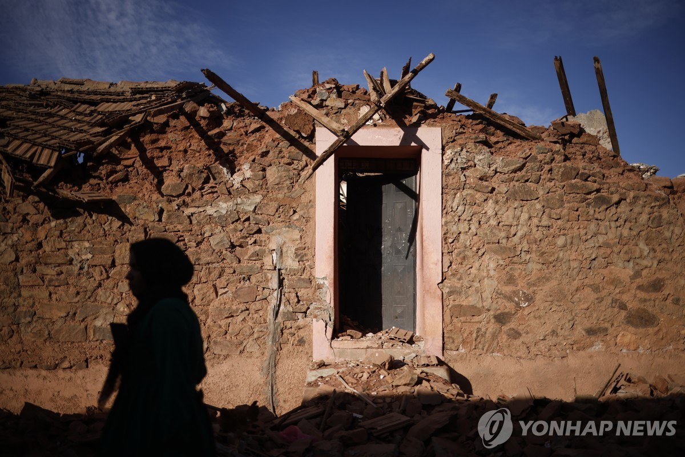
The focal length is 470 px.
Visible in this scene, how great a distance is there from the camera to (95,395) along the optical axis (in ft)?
17.2

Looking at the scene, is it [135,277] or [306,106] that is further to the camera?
[306,106]

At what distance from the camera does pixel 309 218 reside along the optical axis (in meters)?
5.44

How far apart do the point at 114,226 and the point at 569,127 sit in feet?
18.0

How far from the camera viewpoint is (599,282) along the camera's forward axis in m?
5.41

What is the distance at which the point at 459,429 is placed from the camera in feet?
13.0

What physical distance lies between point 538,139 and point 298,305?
3.46m

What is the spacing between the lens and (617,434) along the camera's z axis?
3.81m

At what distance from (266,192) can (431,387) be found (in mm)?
2807

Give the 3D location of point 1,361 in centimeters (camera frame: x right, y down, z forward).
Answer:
(-380, 148, 520)

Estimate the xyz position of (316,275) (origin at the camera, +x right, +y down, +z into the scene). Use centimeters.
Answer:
(-30, 54, 538)

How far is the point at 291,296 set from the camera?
5340mm

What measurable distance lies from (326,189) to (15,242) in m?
3.56

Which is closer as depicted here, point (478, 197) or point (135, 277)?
point (135, 277)

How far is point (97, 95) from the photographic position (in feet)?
20.2

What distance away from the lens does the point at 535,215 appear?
5461 millimetres

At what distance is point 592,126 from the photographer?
732cm

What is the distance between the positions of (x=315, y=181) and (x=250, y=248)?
1094mm

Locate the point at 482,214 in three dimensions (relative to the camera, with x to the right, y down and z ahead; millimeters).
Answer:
(1642, -164, 5465)

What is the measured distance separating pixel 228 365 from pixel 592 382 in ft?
13.6
